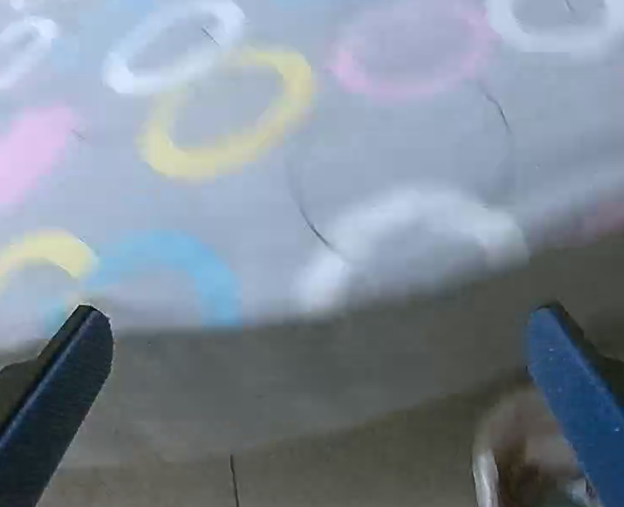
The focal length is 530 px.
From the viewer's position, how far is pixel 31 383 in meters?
0.08

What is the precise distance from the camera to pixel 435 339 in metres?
0.27

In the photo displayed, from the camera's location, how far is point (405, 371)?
1.025ft

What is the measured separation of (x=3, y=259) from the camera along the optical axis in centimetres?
26.2

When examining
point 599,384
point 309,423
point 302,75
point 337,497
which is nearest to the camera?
point 599,384

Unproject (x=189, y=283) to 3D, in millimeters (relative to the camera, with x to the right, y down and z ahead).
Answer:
(-55, 15, 234)

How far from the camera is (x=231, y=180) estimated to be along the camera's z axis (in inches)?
10.03

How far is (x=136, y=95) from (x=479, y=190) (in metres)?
0.23

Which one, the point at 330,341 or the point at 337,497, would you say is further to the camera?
the point at 337,497

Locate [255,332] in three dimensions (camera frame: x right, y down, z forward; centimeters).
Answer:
(-2.5, 3.5, 23.0)

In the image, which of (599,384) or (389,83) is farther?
(389,83)

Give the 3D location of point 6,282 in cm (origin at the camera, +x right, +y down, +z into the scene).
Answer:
(-16.6, 2.2, 25.2)

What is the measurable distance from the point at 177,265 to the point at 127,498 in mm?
538

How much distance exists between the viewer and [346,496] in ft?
1.89

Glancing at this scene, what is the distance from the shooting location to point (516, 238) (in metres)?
0.21

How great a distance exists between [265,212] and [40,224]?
0.445ft

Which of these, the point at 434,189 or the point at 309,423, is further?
the point at 309,423

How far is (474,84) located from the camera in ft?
0.83

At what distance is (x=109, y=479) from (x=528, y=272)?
636 mm

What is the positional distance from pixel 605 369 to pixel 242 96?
0.828ft

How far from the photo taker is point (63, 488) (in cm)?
64.1

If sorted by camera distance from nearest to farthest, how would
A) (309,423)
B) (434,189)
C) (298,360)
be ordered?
(434,189) → (298,360) → (309,423)

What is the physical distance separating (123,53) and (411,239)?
0.893 feet
